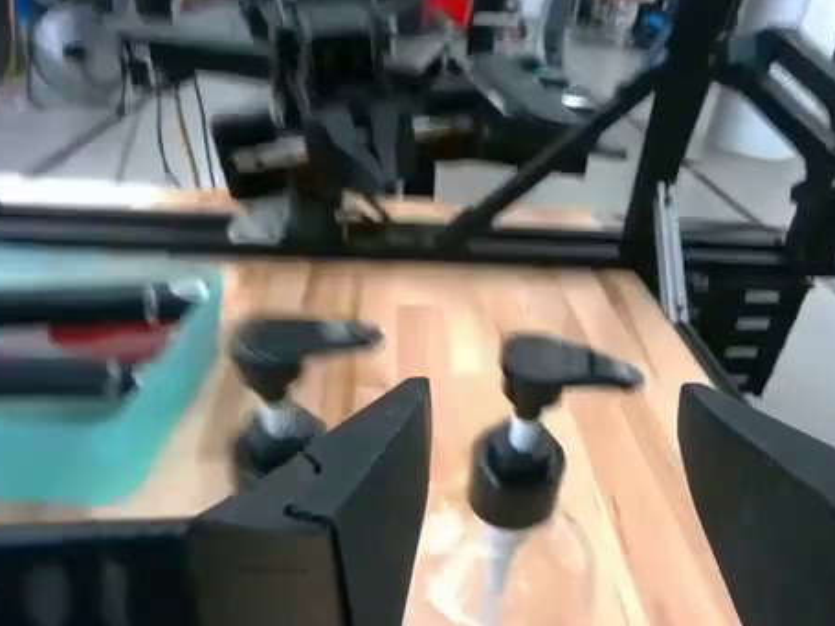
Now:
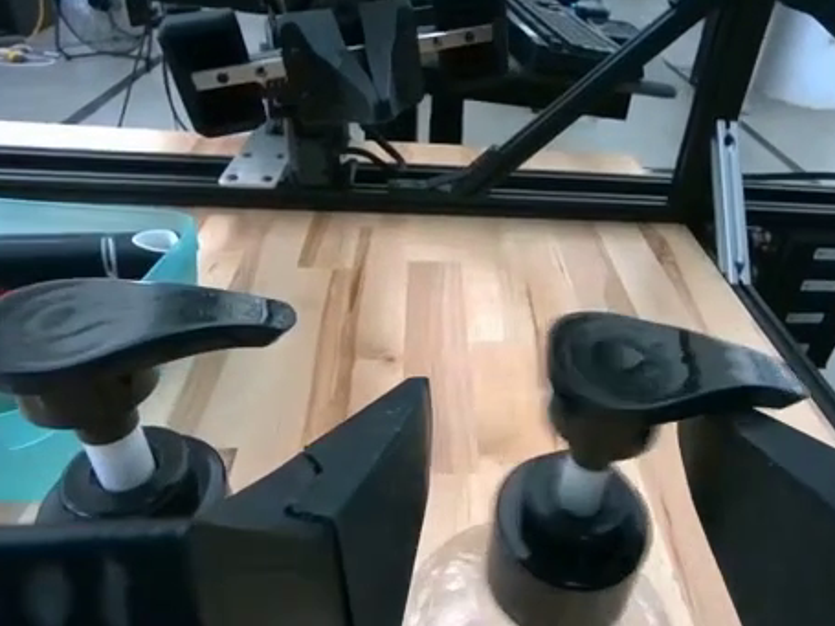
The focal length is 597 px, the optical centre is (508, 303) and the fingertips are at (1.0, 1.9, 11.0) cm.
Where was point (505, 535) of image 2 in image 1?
[480, 470]
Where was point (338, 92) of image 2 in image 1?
[351, 173]
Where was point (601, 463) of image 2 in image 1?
[532, 413]
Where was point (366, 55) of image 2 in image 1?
[375, 146]
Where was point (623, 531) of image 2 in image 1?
[549, 460]
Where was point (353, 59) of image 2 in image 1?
[365, 149]
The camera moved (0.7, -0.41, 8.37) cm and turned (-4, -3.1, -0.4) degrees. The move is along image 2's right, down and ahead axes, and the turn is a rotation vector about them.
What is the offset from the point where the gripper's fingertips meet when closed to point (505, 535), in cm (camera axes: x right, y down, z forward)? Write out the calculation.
Same point in image 1: (480, 470)
Lens distortion: small
With the camera's turn undone = (480, 470) rotated by (4, 3.1, 0.4) degrees = (512, 426)
Shift in y = 426 - 535 = -109 px
Pixels from centre = 426 - 303 = 123 px
Depth = (focal length * move down - pixels from centre * move ahead) / shift = (597 * (-0.41) - 123 * 8.37) / (-109) = (-244.77 - 1029.51) / (-109) = -1274.28 / (-109) = 11.7 cm
Right of the camera = (x - centre x) * depth / focal length = (505 - 508) * 11.7 / 597 = -0.1 cm
Down from the camera = (y - centre y) * depth / focal length = (535 - 303) * 11.7 / 597 = 4.5 cm
Offset = (right, down, depth) - fingertips = (-0.1, 4.5, 11.7) - (1.0, 1.9, 11.0) = (-1.1, 2.6, 0.7) cm
Between the fingers? no
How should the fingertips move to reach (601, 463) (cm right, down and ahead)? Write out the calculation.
Same point in image 1: (532, 413)
Lens distortion: small
With the camera's turn undone = (532, 413) rotated by (4, 3.1, 0.4) degrees = (563, 371)
Shift in y = 371 - 463 = -92 px
Pixels from centre = 371 - 303 = 68 px
Depth = (focal length * move down - pixels from centre * move ahead) / shift = (597 * (-0.41) - 68 * 8.37) / (-92) = (-244.77 - 569.16) / (-92) = -813.93 / (-92) = 8.8 cm
Right of the camera = (x - centre x) * depth / focal length = (601 - 508) * 8.8 / 597 = 1.4 cm
Down from the camera = (y - centre y) * depth / focal length = (463 - 303) * 8.8 / 597 = 2.4 cm
Offset = (right, down, depth) - fingertips = (1.4, 2.4, 8.8) - (1.0, 1.9, 11.0) = (0.4, 0.5, -2.2) cm
Between the fingers? yes
